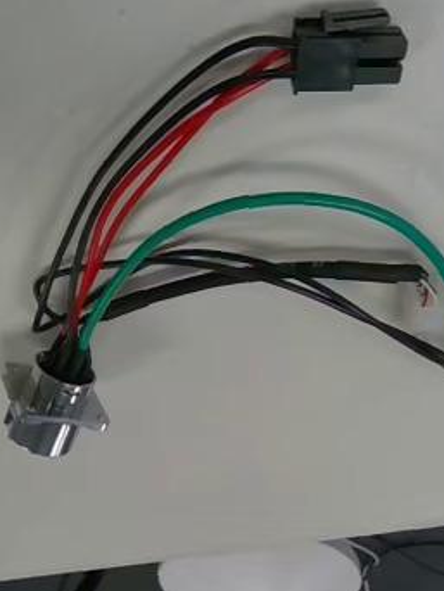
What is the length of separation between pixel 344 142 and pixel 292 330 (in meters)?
0.060

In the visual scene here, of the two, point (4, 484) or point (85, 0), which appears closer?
point (85, 0)

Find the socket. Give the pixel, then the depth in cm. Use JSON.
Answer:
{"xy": [52, 406], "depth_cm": 21.8}

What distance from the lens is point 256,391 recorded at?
22.2 cm

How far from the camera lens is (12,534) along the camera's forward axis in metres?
0.282

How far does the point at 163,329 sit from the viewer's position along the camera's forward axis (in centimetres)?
20.6

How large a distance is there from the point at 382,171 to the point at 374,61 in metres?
0.027

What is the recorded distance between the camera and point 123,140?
6.66 inches

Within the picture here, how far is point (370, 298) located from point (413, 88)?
59 mm

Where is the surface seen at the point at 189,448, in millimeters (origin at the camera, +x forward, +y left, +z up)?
(241, 12, -55)

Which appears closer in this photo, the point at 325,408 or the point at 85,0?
the point at 85,0

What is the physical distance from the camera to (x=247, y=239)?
0.610 ft

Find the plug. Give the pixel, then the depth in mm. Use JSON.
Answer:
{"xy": [348, 52], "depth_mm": 155}

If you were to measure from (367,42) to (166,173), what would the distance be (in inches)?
2.12

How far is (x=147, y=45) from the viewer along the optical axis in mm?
155

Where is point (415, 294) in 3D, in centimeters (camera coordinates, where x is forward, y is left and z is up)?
(19.6, -5.4, 0.0)

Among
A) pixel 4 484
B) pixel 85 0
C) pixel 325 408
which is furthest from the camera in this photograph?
pixel 4 484

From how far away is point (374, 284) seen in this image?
195 mm

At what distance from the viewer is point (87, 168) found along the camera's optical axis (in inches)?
6.83
